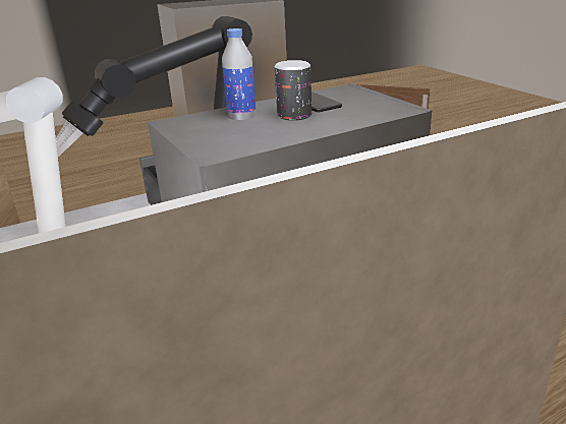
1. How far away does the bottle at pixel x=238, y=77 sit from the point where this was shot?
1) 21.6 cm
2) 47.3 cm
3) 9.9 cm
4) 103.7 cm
4
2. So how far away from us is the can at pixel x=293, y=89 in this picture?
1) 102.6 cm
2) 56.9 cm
1
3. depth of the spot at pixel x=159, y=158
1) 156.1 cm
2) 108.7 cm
2
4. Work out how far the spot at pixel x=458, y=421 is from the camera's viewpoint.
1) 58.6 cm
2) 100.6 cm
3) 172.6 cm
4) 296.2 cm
2
